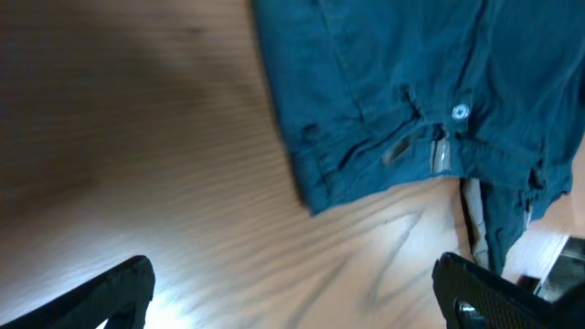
to get to the cloth seen at (427, 90), which way does the gripper go and how far on each axis
(in centimeters)

12.4 cm right; 1.4 cm up; 20.7 cm forward

